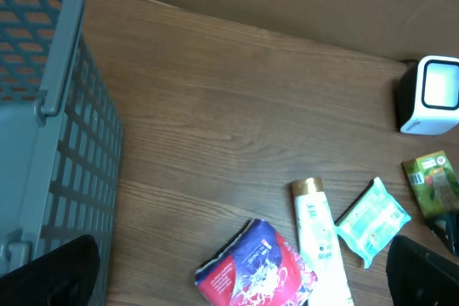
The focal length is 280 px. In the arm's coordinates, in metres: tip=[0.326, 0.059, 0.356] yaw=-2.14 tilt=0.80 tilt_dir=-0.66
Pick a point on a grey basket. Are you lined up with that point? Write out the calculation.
Grey basket: pixel (43, 126)
Where the gripper would land if it went straight down: (216, 250)
Error right in the image: about -0.134 m
Error up in the image: about 0.084 m
Image right, in the arm's axes = (cos(yaw), sin(yaw)) = (cos(-2.14), sin(-2.14)) = (-0.539, -0.842)
Image up, in the arm's axes = (-sin(yaw), cos(yaw)) = (0.842, -0.539)
Move = error right * image right + error up * image up = -0.134 * (-0.539, -0.842) + 0.084 * (0.842, -0.539) = (0.143, 0.068) m
Goal = tip + move = (0.326, 0.059) + (0.143, 0.068) = (0.469, 0.127) m
Distance to move = sqrt(0.143^2 + 0.068^2) = 0.158 m
Lined up (within 0.02 m)? 0.158 >= 0.02, so no
